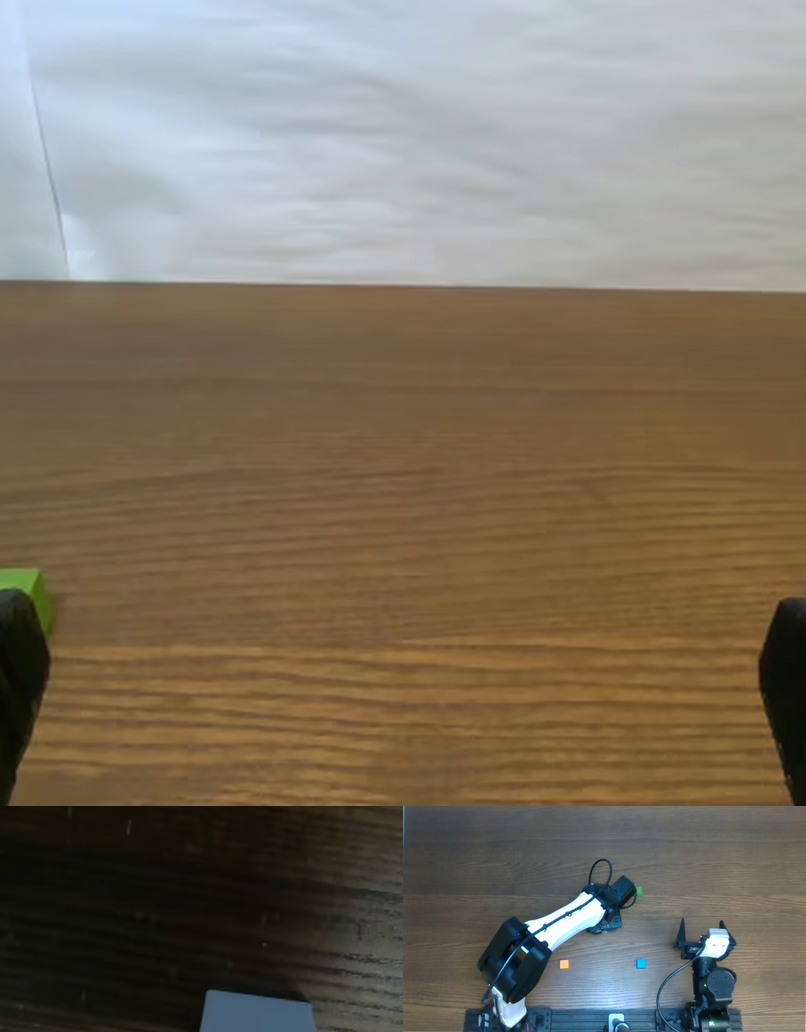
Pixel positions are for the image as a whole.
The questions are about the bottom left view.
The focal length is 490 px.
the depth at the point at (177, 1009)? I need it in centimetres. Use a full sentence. Looking through the camera, the point at (177, 1009) is about 12.1 cm away.
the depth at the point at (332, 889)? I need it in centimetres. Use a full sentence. Looking through the camera, the point at (332, 889) is about 10.9 cm away.
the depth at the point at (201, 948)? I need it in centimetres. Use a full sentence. Looking through the camera, the point at (201, 948) is about 11.5 cm away.
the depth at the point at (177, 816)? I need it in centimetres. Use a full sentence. Looking through the camera, the point at (177, 816) is about 10.7 cm away.
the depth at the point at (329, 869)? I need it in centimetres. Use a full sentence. Looking through the camera, the point at (329, 869) is about 10.7 cm away.
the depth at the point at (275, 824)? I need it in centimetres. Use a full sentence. Looking through the camera, the point at (275, 824) is about 10.6 cm away.
